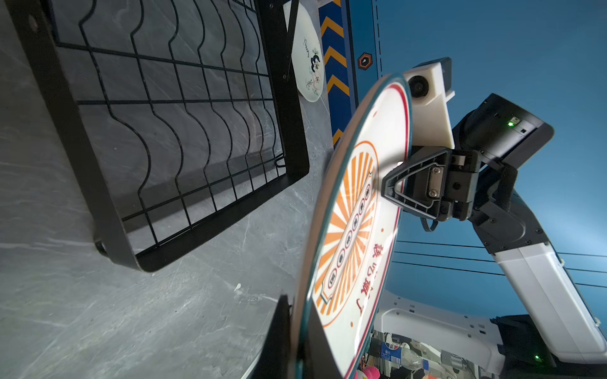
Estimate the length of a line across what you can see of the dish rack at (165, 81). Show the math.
Physical size ≈ 28.3 cm
Opposite edges: (59, 137), (302, 121)
Size in pixels = √((302 − 59)² + (137 − 121)²) = 244 px
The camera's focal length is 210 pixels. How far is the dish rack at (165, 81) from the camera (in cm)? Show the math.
Distance from the camera = focal length × physical size ÷ size in pixels = 210 × 28.3 ÷ 244 = 24.4 cm
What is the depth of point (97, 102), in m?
0.18
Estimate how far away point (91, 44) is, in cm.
18.1
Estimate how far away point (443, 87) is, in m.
0.20
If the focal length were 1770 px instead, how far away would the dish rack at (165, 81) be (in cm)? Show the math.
Distance from the camera = focal length × physical size ÷ size in pixels = 1770 × 28.3 ÷ 244 = 205.3 cm
